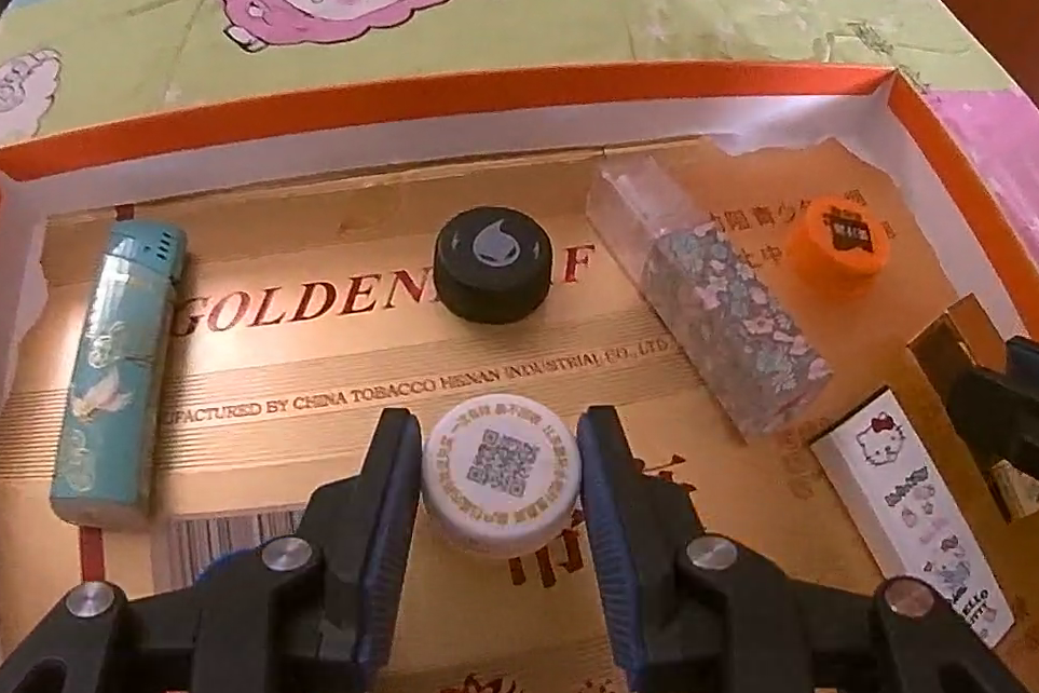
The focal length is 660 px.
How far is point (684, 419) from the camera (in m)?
0.149
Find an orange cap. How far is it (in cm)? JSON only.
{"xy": [841, 244], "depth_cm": 17.1}
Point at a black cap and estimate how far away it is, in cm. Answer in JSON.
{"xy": [493, 254], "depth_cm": 16.0}
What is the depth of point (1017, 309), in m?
0.160
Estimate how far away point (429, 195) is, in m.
0.185
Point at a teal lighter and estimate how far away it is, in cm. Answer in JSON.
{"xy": [104, 469], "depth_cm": 11.5}
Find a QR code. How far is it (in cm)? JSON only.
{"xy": [505, 458], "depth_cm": 11.2}
